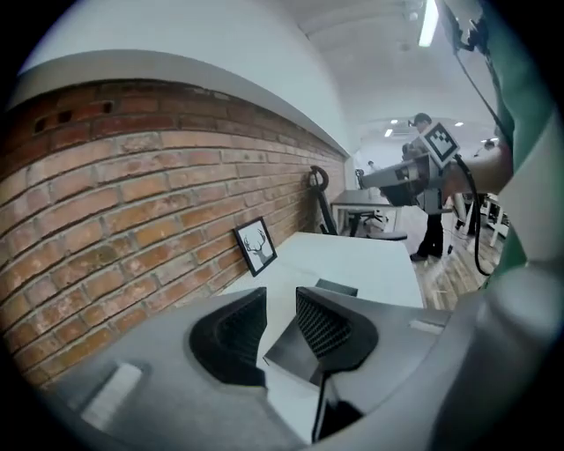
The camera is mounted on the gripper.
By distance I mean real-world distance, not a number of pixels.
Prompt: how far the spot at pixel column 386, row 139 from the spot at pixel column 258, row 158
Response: About 391.6 centimeters

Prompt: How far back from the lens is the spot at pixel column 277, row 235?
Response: About 68.2 centimeters

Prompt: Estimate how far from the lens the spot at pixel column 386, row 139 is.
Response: About 256.4 centimeters

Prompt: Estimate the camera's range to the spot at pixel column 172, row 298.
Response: About 28.1 centimeters

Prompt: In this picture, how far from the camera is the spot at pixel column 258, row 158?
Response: About 54.2 centimeters

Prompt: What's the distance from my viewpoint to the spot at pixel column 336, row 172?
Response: About 176.9 centimeters

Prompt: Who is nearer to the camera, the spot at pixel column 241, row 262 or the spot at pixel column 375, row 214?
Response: The spot at pixel column 241, row 262

